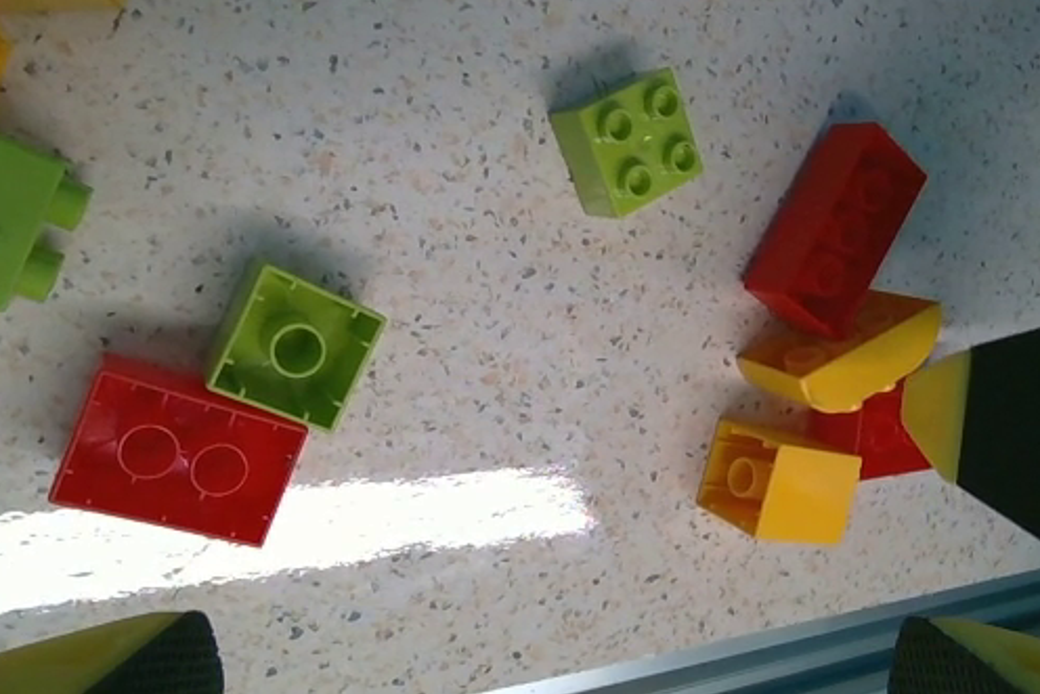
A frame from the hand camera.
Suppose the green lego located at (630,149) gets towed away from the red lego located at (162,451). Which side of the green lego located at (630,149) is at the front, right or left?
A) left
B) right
B
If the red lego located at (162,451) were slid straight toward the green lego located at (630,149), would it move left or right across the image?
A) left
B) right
B
